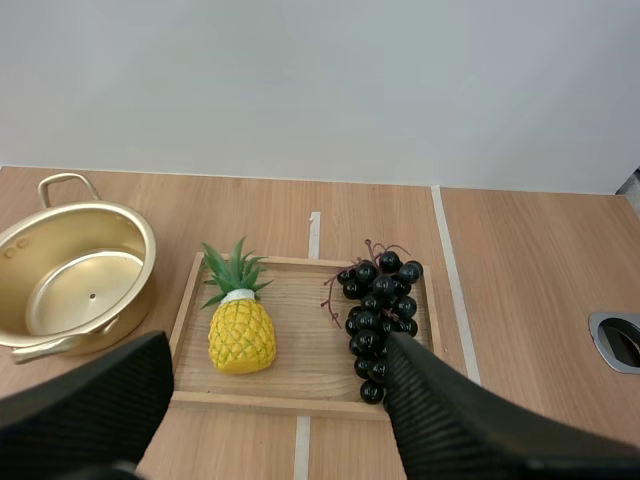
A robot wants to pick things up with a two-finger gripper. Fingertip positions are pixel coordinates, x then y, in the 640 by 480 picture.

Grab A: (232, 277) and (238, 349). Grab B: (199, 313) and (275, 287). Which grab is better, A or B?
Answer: B

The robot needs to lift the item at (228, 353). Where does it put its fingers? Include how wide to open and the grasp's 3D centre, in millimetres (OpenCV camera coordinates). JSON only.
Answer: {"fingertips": [[194, 320], [274, 302]], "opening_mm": 77, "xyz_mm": [-86, 65, 374]}

